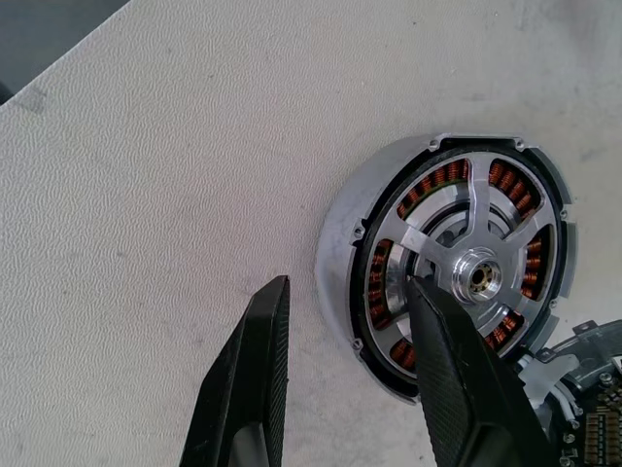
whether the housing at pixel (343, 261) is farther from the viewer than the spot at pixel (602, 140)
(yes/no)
no
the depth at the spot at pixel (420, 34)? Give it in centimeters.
Looks like 14.4 cm.
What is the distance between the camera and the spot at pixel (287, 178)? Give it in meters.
Its depth is about 0.137 m.
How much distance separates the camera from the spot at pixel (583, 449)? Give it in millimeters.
The camera is 109 mm from the spot at pixel (583, 449).
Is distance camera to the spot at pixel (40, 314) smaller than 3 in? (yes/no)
no
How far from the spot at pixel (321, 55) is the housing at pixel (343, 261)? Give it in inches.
Roughly 2.8 in.
